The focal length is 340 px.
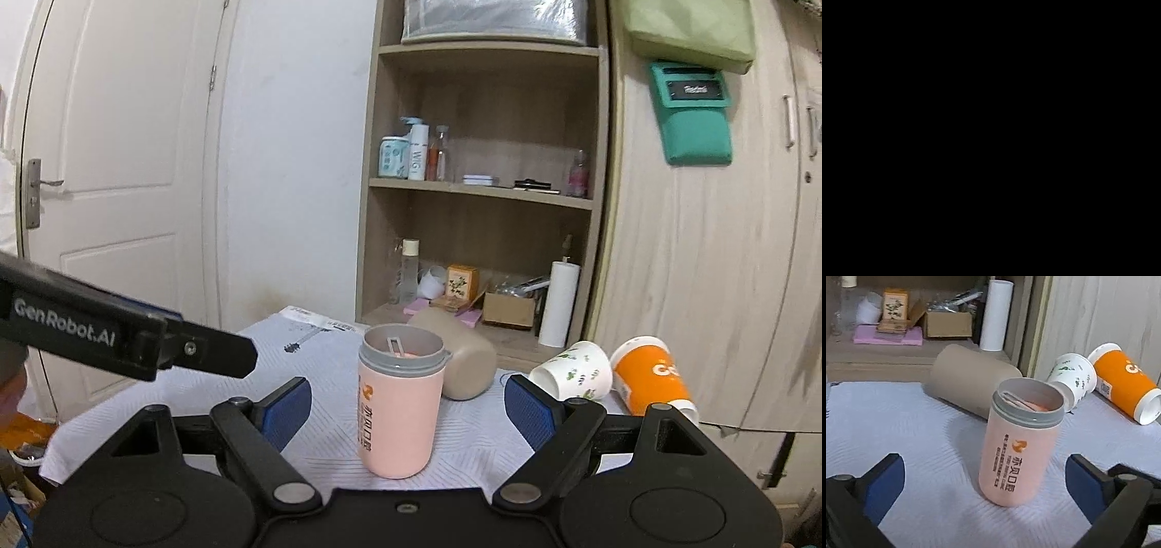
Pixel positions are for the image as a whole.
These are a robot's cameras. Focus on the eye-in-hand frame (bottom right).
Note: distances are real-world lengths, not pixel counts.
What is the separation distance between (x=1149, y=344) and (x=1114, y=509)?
0.851 meters

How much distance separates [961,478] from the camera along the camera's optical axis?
354mm

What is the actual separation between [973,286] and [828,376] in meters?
0.505

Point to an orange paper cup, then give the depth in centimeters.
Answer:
(1126, 382), 50.6 centimeters

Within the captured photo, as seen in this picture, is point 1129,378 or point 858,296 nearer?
point 1129,378

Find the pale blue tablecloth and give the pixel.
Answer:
[848,436]

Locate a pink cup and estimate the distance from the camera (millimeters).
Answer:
(1018, 446), 278 millimeters

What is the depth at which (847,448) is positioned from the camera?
1.171 ft

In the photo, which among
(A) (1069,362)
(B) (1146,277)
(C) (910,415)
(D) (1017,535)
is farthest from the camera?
(B) (1146,277)

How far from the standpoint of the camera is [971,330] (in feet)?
2.907

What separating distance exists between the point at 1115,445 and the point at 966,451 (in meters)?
0.205

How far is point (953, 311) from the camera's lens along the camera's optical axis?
2.932ft

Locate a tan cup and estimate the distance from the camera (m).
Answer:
[972,379], 0.424 m

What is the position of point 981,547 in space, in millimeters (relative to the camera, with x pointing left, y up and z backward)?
(9, -118, -282)

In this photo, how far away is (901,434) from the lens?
0.398 m

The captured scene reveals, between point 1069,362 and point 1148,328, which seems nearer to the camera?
point 1069,362

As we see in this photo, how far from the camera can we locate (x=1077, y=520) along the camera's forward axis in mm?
324

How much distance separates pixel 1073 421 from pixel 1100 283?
0.389m

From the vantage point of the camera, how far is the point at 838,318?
2.698ft

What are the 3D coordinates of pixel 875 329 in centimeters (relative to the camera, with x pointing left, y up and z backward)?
(31.1, 21.3, -84.8)

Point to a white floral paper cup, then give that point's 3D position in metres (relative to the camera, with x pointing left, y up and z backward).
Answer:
(1070,377), at (-0.110, 0.048, -0.480)

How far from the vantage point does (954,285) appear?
0.973 meters
